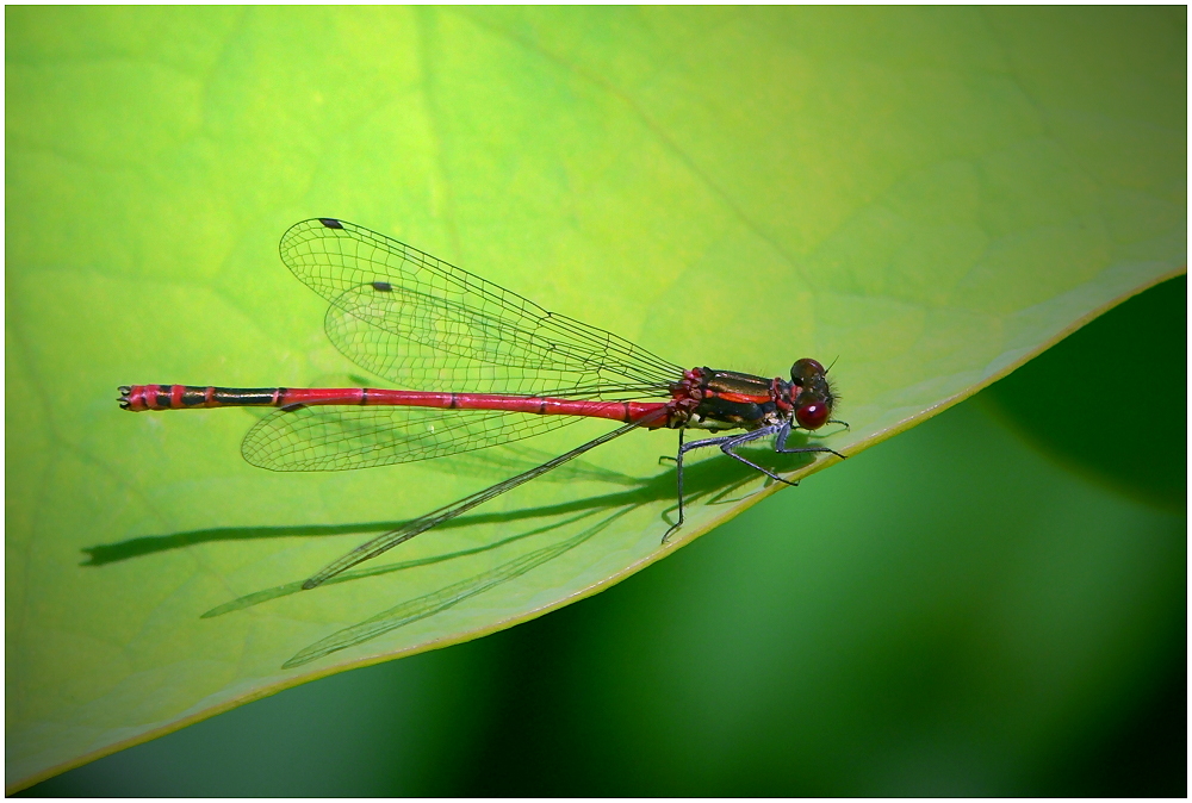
(1) I want to know how far the red damselfly located at column 477, row 379 is from the camera.
Solution: 55 millimeters
(2) Estimate the real-world distance between the red damselfly located at column 477, row 379 and the spot at pixel column 1174, row 310.
Solution: 33 millimeters
(3) How far into the scene is the spot at pixel column 1174, row 310, counting from the camera?
Solution: 45 millimeters
(4) Compute the norm of the vector from the spot at pixel column 551, row 51 to the spot at pixel column 36, row 434.
Solution: 26 millimeters
(5) depth from camera for the spot at pixel column 551, row 51
Solution: 46 millimeters
